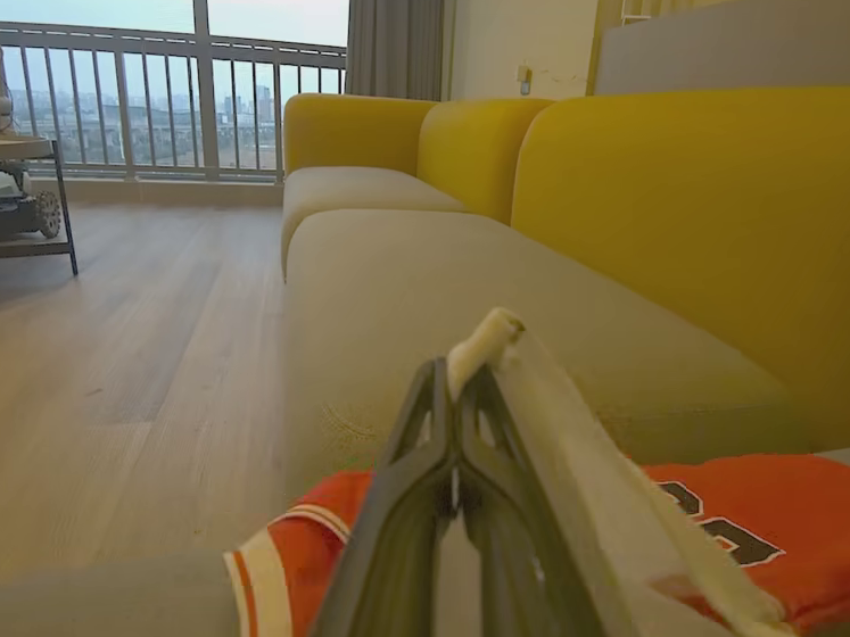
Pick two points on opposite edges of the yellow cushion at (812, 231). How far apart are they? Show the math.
True size ≈ 43.4 cm
Endpoints: (811, 89), (815, 430)
Size in pixels = sqrt((815 - 811)^2 + (430 - 89)^2) = 341 px
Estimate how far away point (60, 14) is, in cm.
300.9
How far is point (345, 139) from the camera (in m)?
2.579
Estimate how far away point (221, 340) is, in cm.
147.7
